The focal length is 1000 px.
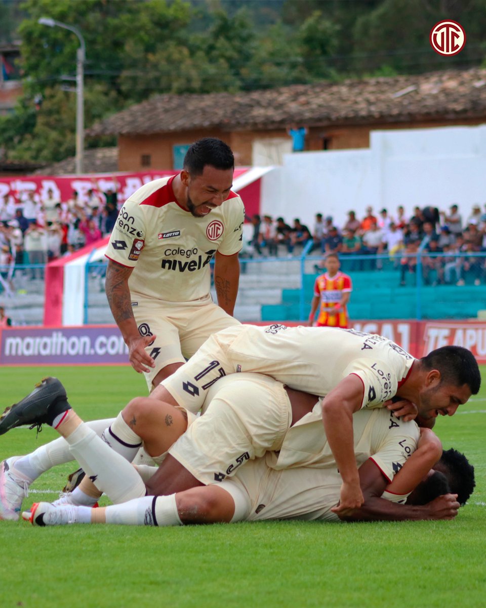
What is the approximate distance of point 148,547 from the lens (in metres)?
4.68

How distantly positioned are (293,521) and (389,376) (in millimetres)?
1041

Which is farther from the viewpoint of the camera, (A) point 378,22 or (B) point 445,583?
(A) point 378,22

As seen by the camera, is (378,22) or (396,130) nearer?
(396,130)

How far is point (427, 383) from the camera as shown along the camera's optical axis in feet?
17.9

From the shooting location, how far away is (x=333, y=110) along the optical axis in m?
35.9

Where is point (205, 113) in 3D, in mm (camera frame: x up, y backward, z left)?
(7578, -39750, 1479)

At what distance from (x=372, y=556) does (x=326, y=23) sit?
177 feet

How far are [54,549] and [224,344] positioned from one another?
174 centimetres

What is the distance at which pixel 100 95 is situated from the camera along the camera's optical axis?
54.6 metres

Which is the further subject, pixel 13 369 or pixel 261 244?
pixel 261 244

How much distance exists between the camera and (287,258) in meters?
22.6

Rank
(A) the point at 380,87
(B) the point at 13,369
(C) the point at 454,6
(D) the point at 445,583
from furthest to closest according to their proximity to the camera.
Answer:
(C) the point at 454,6, (A) the point at 380,87, (B) the point at 13,369, (D) the point at 445,583

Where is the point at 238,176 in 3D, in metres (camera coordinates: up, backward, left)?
(4.12, -32.22, 0.15)

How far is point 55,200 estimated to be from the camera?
110 ft

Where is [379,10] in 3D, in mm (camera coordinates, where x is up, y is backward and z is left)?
(17156, -58469, -7978)

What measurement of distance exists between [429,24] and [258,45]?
9949mm

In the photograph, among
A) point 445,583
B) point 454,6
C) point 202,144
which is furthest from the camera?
point 454,6

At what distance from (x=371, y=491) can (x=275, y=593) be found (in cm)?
173

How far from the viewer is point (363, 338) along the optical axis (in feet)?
18.3

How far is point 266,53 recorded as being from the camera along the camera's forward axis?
56.6 metres

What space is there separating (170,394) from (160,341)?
3.94 feet

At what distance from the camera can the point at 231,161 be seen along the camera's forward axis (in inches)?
258
